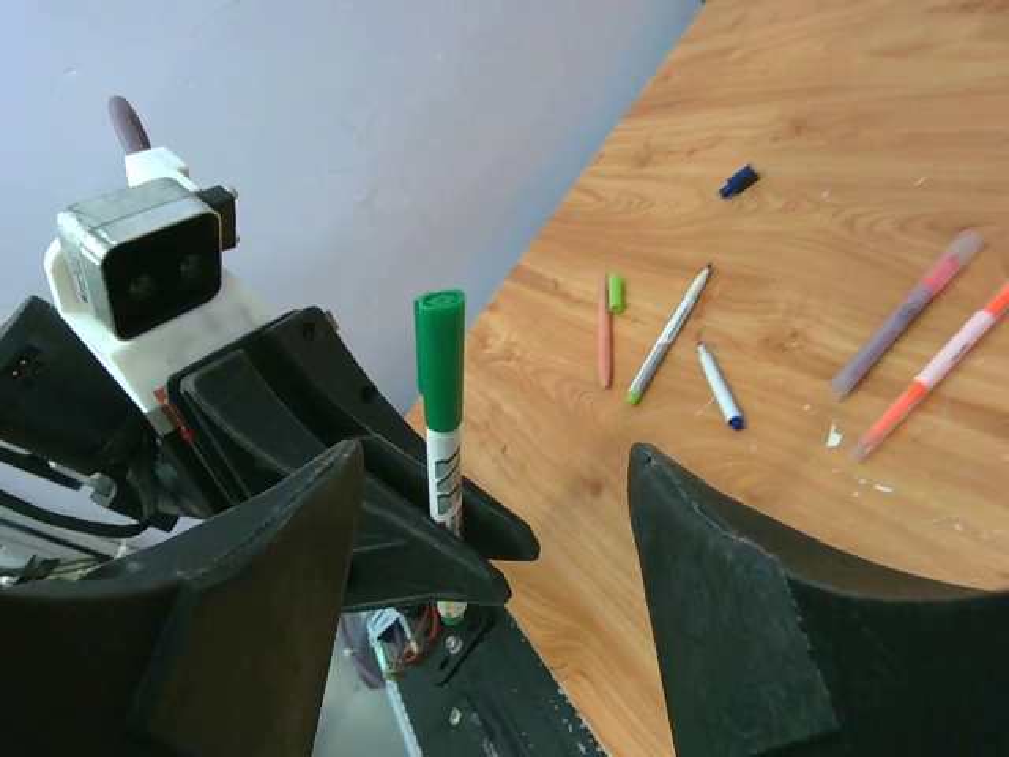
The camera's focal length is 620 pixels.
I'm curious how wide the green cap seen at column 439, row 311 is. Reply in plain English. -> My estimate is 1.2 cm.
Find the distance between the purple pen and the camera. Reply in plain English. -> I'd say 34.9 cm.
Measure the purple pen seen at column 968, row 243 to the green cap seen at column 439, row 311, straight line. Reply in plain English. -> About 35.3 cm.
